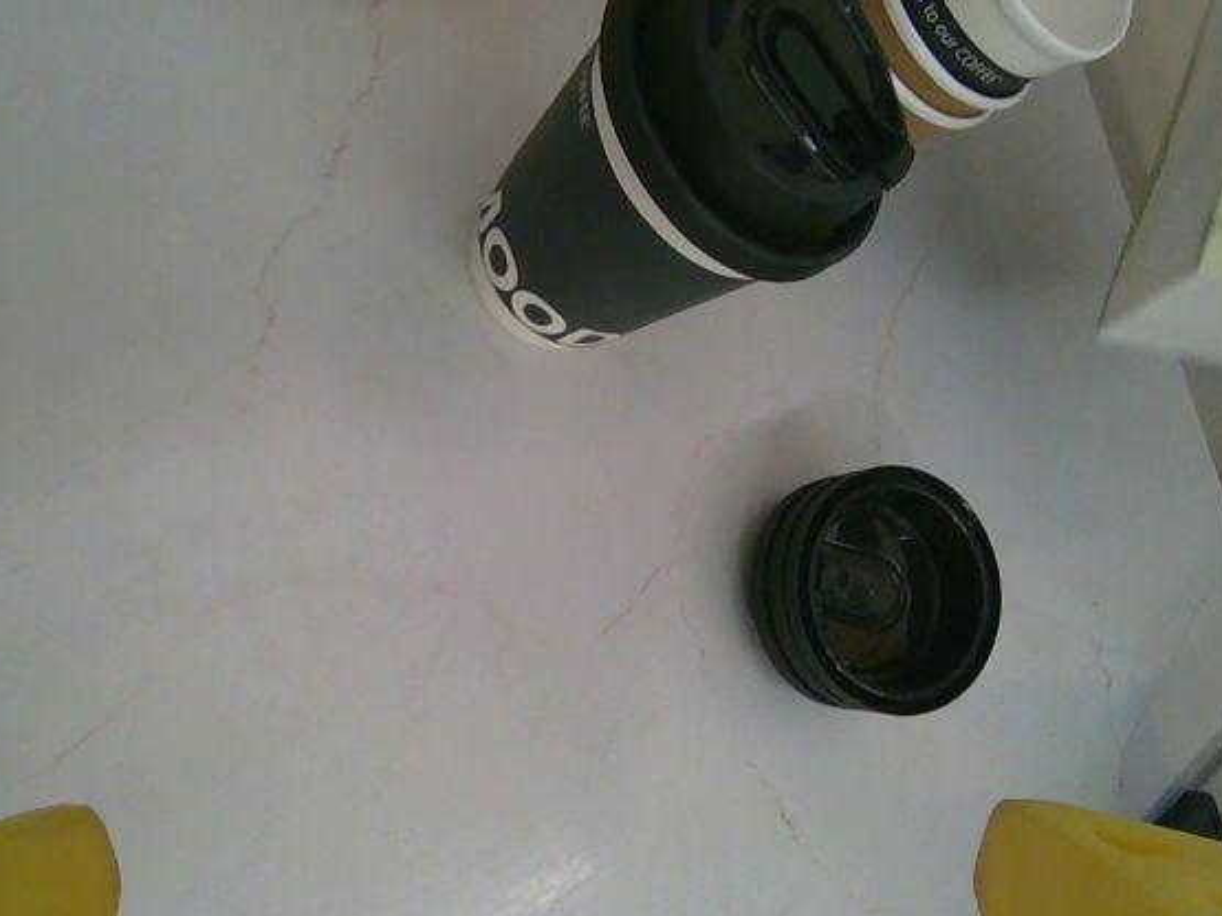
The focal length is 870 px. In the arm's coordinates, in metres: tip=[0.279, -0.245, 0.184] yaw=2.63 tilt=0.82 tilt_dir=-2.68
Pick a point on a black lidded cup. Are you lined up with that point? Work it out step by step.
Black lidded cup: at (683, 175)
Where the gripper would land, going straight down: (229, 767)
Gap right in the picture ≈ 0.070 m
Gap up in the picture ≈ 0.133 m
Picture right, in the arm's axes = (cos(yaw), sin(yaw)) = (cos(2.63), sin(2.63)) = (-0.872, 0.490)
Picture up, in the arm's axes = (-sin(yaw), cos(yaw)) = (-0.490, -0.872)
Move = gap right × picture right + gap up × picture up = 0.070 × (-0.872, 0.490) + 0.133 × (-0.490, -0.872) = (-0.126, -0.082) m
Goal = tip + move = (0.279, -0.245) + (-0.126, -0.082) = (0.153, -0.327) m
Length of the move = √((-0.126)² + (-0.082)²) = 0.150 m
Lined up (within 0.02 m)? 0.150 ≥ 0.02, so no
